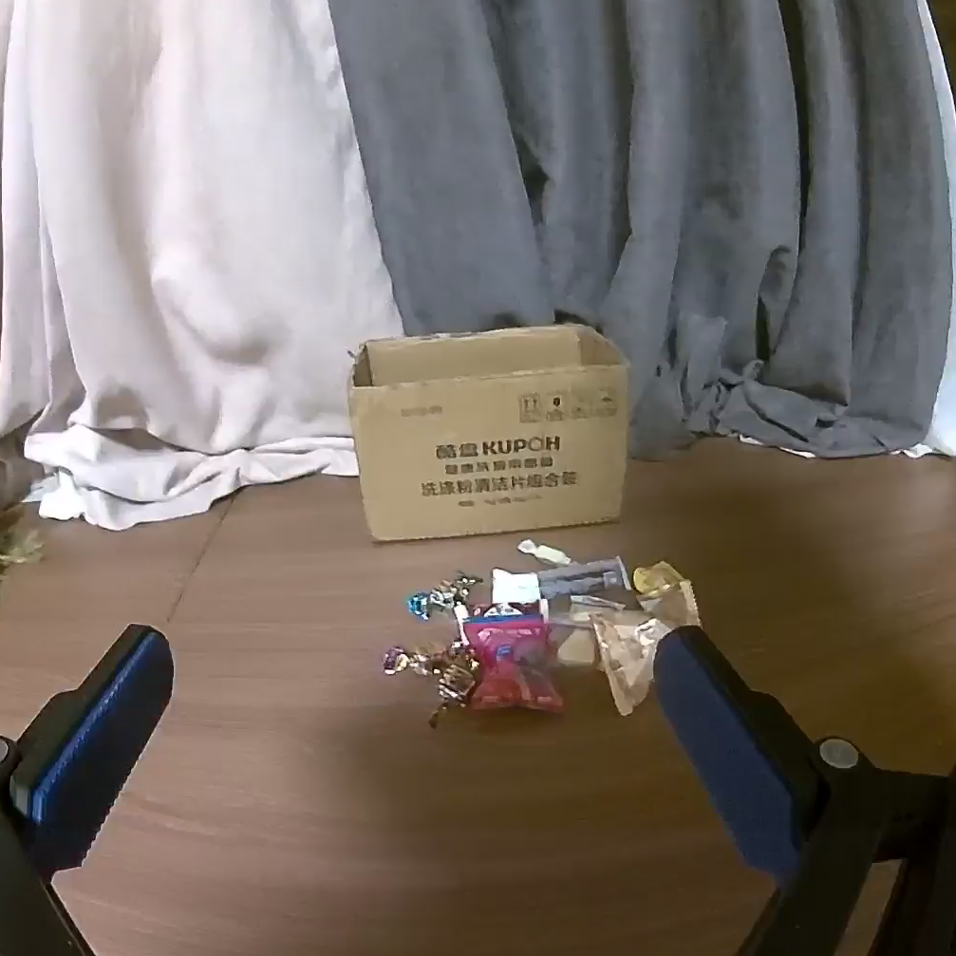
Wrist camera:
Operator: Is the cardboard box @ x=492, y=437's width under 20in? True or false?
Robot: true
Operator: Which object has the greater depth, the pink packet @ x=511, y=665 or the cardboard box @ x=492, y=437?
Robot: cardboard box
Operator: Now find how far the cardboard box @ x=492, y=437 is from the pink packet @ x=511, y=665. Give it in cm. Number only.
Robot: 19.3
